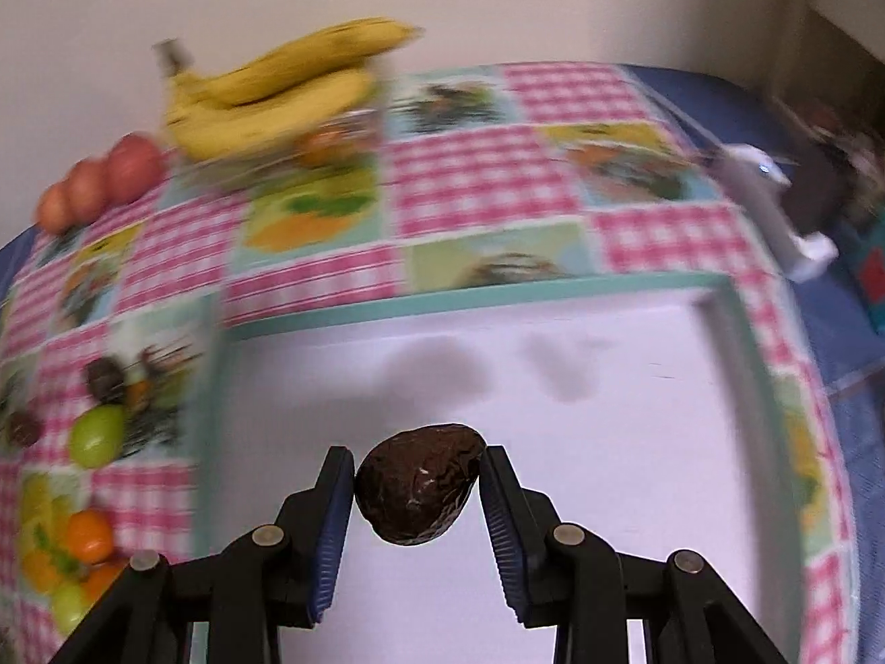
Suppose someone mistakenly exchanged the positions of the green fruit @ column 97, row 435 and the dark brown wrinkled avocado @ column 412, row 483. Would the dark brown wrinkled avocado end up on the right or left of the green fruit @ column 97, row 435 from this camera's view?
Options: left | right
left
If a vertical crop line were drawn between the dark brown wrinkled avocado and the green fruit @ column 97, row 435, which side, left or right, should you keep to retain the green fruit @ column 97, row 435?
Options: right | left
left
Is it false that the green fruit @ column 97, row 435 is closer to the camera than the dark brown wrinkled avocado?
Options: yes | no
yes
